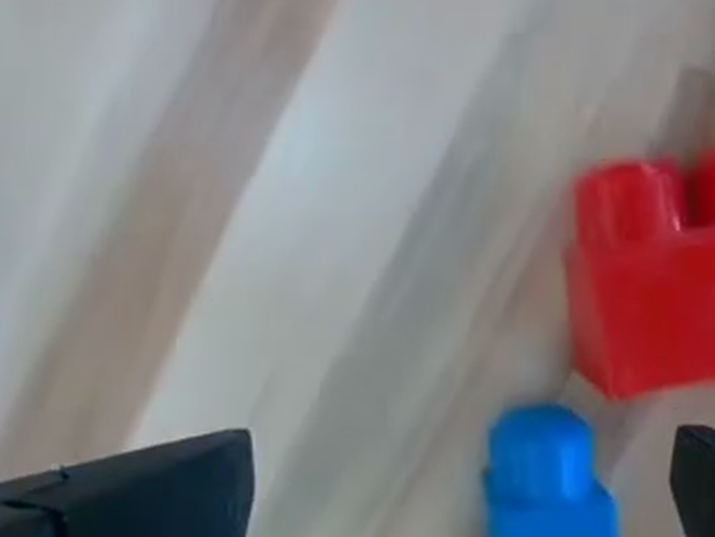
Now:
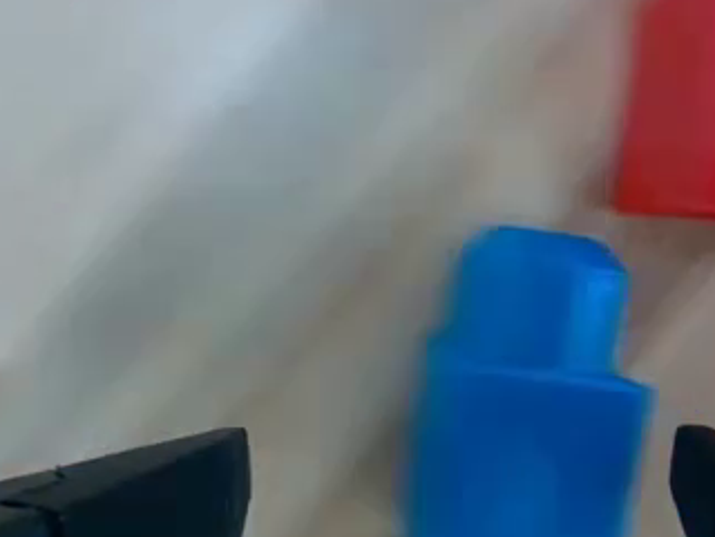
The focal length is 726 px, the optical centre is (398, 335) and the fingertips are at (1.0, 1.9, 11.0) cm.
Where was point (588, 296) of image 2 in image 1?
[567, 449]
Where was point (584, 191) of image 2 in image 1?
[556, 368]
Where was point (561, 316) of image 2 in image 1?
[555, 463]
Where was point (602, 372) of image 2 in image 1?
[585, 492]
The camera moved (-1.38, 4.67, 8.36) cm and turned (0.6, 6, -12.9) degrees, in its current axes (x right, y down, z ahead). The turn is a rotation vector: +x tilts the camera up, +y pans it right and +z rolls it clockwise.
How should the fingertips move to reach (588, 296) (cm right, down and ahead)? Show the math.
In image 1: (567, 449)
Lens distortion: small
Corrected for the turn = (567, 449) rotated by (-0.6, -6, 12.9) degrees = (459, 481)
Shift in y = 481 - 296 = 185 px
Pixels from centre = 481 - 335 = 146 px
Depth = (focal length × move down - pixels from centre × move ahead) / shift = (726 × 4.67 - 146 × 8.36) / 185 = (3390.42 - 1220.56) / 185 = 2169.86 / 185 = 11.7 cm
Right of the camera = (x - centre x) × depth / focal length = (588 - 398) × 11.7 / 726 = 3.1 cm
Down from the camera = (y - centre y) × depth / focal length = (296 - 335) × 11.7 / 726 = -0.6 cm
Offset = (right, down, depth) - fingertips = (3.1, -0.6, 11.7) - (1.0, 1.9, 11.0) = (2.1, -2.5, 0.7) cm
Between the fingers? no
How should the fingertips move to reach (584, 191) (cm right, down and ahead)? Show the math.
In image 1: (556, 368)
Lens distortion: small
Corrected for the turn = (556, 368) rotated by (-0.6, -6, 12.9) degrees = (467, 400)
Shift in y = 400 - 191 = 209 px
Pixels from centre = 400 - 335 = 65 px
Depth = (focal length × move down - pixels from centre × move ahead) / shift = (726 × 4.67 - 65 × 8.36) / 209 = (3390.42 - 543.4) / 209 = 2847.02 / 209 = 13.6 cm
Right of the camera = (x - centre x) × depth / focal length = (584 - 398) × 13.6 / 726 = 3.5 cm
Down from the camera = (y - centre y) × depth / focal length = (191 - 335) × 13.6 / 726 = -2.7 cm
Offset = (right, down, depth) - fingertips = (3.5, -2.7, 13.6) - (1.0, 1.9, 11.0) = (2.5, -4.6, 2.6) cm
Between the fingers? no
